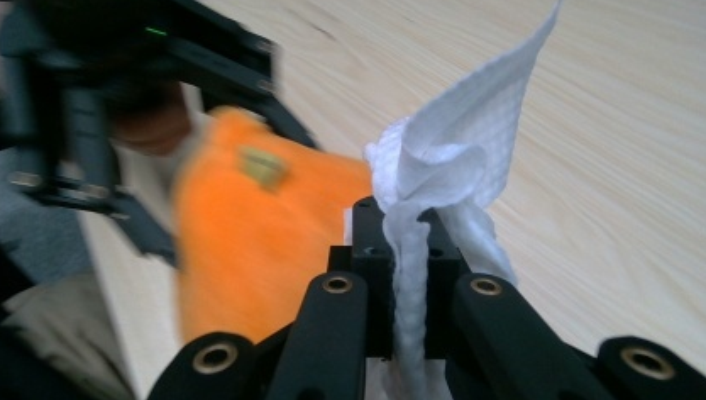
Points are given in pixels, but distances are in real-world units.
Question: What distance separates pixel 92,360 from pixel 31,258? No need to be exact.
Answer: 100 centimetres

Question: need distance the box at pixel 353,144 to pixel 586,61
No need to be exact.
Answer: Can't see any box

